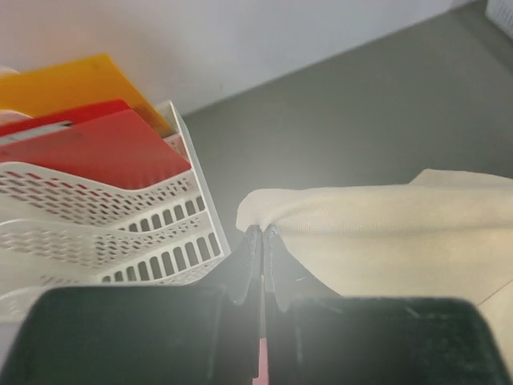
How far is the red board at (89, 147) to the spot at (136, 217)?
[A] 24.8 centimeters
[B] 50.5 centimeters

A

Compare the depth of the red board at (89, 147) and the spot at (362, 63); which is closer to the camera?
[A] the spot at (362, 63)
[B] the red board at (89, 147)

B

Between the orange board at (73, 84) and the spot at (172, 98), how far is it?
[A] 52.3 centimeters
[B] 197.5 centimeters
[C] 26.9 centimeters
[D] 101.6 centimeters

C

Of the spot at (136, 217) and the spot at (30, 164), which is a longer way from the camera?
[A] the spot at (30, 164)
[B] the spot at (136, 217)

B

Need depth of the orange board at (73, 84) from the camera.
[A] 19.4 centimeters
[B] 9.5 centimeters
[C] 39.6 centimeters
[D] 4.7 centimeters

C

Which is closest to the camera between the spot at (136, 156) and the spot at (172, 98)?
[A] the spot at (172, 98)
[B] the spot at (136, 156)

B

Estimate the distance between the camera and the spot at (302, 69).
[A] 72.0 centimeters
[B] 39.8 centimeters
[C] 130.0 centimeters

A

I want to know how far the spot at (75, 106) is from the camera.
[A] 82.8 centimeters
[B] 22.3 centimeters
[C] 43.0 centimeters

C

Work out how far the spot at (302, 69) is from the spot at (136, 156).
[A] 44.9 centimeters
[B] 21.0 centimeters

A

